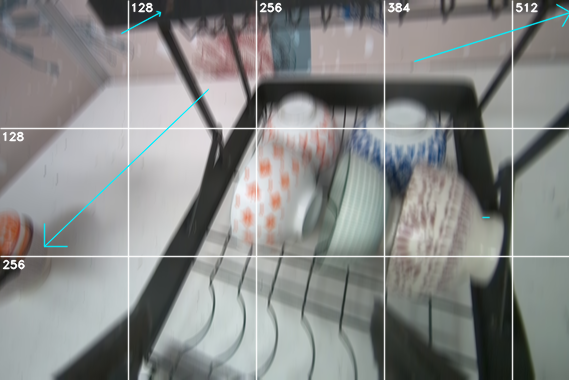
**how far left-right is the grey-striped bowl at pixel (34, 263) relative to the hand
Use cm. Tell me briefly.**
30.9 cm left, more or less.

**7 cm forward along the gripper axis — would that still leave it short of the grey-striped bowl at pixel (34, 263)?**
Yes

